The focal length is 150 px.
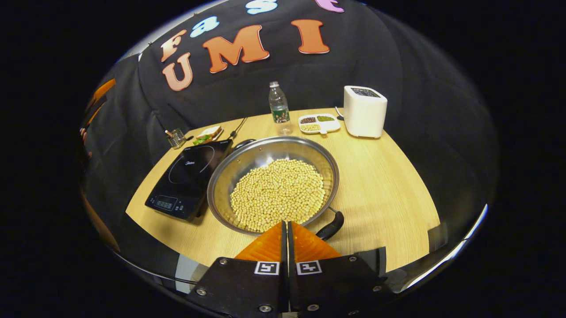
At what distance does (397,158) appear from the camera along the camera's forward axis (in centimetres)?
31.3

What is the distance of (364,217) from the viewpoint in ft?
0.705

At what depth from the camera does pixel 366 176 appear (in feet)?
0.968

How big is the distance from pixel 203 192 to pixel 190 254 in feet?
0.565

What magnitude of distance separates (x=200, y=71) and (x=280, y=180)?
0.828m

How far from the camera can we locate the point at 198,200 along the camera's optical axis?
26.2 centimetres

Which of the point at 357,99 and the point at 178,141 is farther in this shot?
the point at 178,141

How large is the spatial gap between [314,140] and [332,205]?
0.270 m

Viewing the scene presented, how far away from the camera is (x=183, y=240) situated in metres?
0.215

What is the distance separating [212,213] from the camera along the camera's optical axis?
10.84 inches

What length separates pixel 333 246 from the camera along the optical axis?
186mm

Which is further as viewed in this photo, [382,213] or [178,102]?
[178,102]

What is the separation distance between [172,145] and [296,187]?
2.420 ft

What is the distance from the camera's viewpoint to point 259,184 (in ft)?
0.994

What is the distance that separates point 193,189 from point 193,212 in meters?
0.076

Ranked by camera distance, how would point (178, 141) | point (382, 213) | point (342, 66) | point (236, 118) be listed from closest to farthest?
point (382, 213) → point (342, 66) → point (178, 141) → point (236, 118)

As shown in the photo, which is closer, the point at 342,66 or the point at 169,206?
the point at 169,206

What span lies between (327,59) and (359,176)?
0.661 metres

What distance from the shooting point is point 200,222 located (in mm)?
258

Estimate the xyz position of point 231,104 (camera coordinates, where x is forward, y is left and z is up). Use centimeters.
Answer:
(73.2, 30.5, 39.0)

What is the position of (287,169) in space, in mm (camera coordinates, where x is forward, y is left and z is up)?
(324, -8, -20)

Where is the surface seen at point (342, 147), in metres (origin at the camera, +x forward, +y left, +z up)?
(0.397, -0.178, 0.051)

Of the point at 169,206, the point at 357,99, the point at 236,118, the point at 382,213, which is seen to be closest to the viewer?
the point at 382,213
